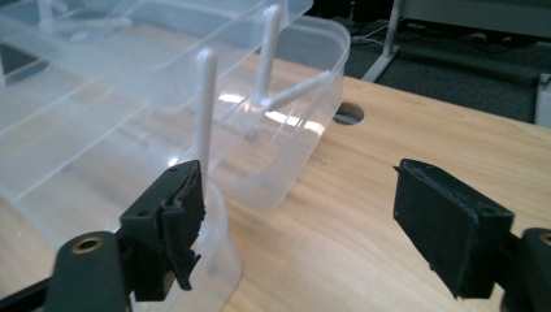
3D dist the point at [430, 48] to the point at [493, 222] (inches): 76.7
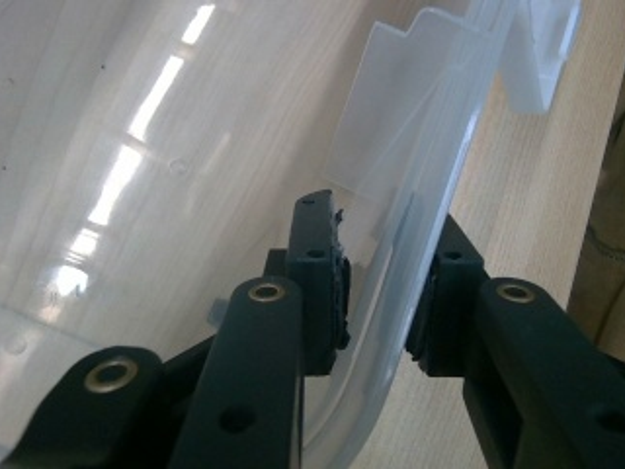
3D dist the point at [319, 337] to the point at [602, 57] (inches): 8.7
